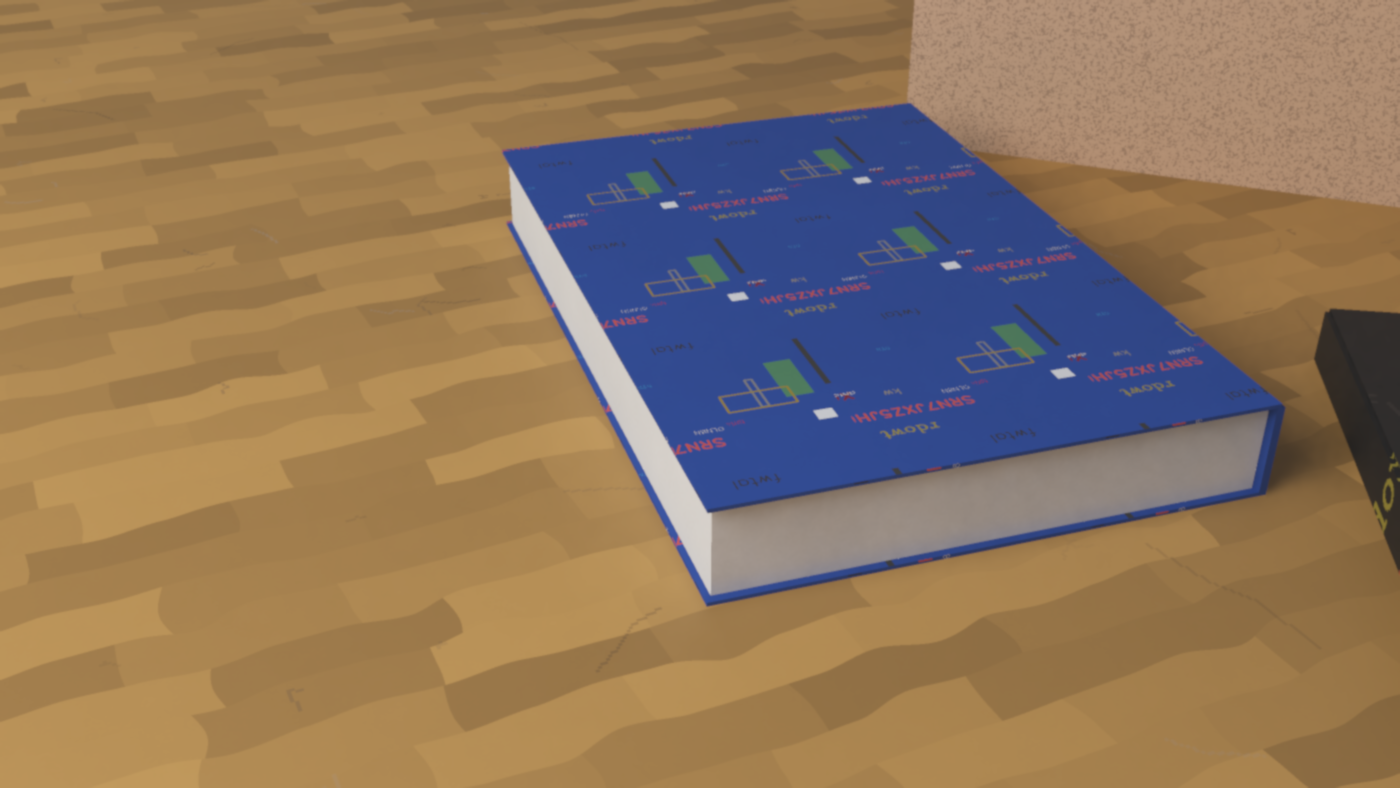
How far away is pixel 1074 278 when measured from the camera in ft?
1.287

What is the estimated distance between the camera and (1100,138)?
0.510 m

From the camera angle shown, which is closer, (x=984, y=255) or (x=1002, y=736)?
(x=1002, y=736)

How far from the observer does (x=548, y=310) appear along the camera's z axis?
1.402 feet

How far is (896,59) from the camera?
0.605 metres

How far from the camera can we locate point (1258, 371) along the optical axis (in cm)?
40.1

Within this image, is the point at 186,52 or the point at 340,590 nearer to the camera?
the point at 340,590

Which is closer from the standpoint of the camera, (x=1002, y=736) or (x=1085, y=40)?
(x=1002, y=736)

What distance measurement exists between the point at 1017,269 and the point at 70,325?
0.248m

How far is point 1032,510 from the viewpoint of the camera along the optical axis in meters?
0.336

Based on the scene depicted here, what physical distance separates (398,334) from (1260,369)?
222mm

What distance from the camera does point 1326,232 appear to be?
0.473 m

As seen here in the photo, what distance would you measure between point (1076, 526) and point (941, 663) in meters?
0.056

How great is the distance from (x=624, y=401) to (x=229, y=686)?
11.3cm

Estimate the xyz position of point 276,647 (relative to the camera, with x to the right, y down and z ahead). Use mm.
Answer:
(-82, 49, 307)

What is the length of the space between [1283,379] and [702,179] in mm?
163

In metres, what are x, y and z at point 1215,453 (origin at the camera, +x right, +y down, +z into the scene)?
(0.112, 0.013, 0.345)

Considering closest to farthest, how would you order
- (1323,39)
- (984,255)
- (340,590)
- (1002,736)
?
(1002,736)
(340,590)
(984,255)
(1323,39)

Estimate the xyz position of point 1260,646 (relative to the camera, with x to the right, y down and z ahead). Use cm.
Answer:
(10.9, 4.9, 30.8)

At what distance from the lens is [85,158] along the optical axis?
20.37 inches

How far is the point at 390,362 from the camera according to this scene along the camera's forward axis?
0.403 meters

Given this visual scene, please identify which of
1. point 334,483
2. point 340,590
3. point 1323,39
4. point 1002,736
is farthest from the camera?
point 1323,39

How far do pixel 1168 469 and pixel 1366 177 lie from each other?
19.7cm
